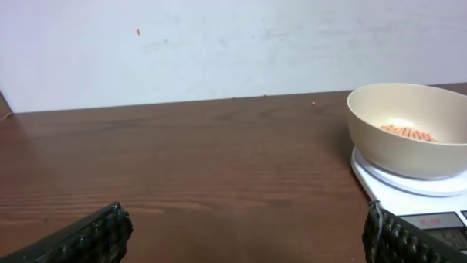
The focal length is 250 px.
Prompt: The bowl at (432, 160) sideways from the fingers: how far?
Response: Roughly 18.7 cm right for the bowl.

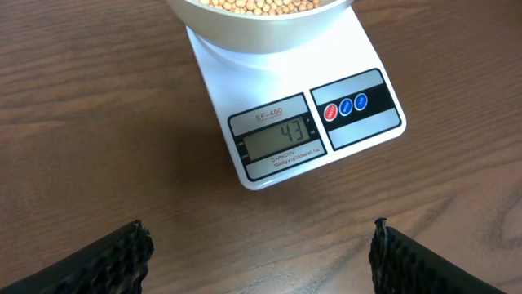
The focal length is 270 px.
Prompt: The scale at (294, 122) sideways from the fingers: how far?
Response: Roughly 2.6 cm right for the scale at (294, 122).

